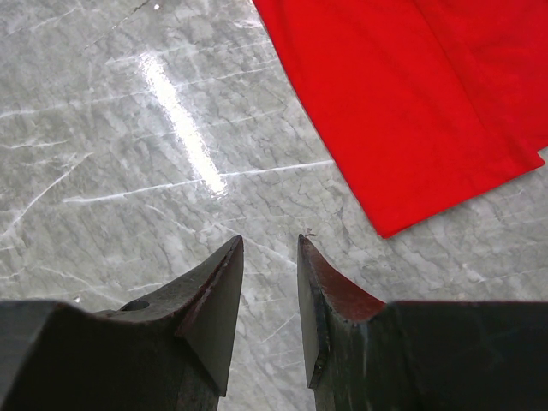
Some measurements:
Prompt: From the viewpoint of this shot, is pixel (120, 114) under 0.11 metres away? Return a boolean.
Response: False

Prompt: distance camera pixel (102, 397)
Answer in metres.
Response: Approximately 0.044 metres.

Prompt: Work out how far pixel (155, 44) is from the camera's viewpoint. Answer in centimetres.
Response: Approximately 26.2 centimetres.

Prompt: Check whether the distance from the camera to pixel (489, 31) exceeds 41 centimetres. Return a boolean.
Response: False

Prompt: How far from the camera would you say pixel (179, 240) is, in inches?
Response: Approximately 10.3 inches.

